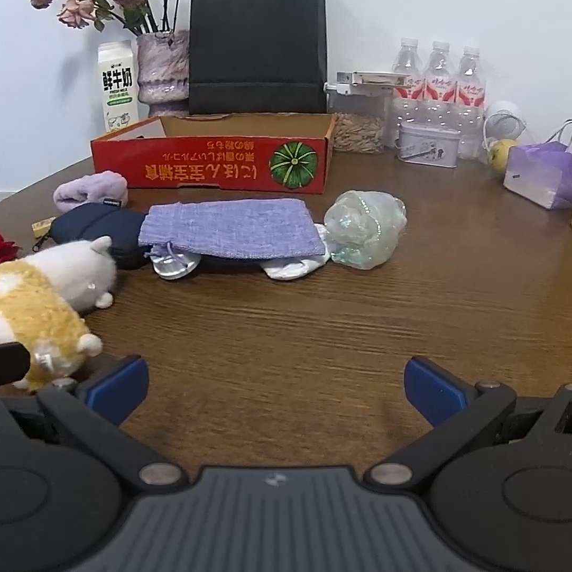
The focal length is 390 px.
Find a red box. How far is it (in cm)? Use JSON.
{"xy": [280, 153], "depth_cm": 45.3}
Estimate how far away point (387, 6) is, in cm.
61.7
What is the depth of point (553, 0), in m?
0.50
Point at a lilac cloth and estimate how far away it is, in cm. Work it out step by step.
Pixel: (237, 229)
Opposite edges: (140, 231), (315, 228)
Size in the image = √((315 − 140)² + (231 − 228)²) = 175 px
Physical size ≈ 13.8 cm
Depth = focal length × physical size ÷ size in the image = 390 × 13.8 ÷ 175 = 30.8 cm
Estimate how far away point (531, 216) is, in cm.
43.1
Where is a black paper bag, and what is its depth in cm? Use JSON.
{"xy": [257, 55], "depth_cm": 63.0}
